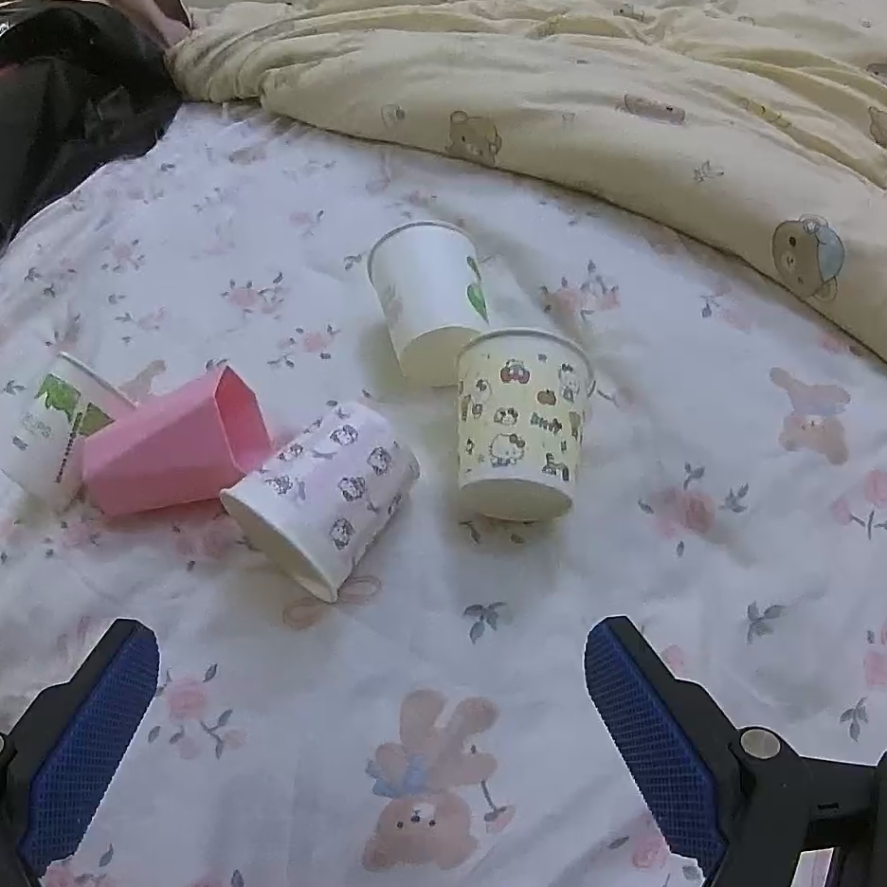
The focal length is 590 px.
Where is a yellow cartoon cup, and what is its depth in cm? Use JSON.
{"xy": [523, 385], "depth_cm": 24.5}
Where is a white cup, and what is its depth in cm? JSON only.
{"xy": [423, 269], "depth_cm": 31.2}
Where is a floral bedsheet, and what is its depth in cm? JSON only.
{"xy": [807, 538], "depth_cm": 21.4}
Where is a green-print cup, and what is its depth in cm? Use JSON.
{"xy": [75, 402], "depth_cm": 31.2}
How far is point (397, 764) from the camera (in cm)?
21.5
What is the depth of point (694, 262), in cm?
32.6
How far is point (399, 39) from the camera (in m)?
0.516
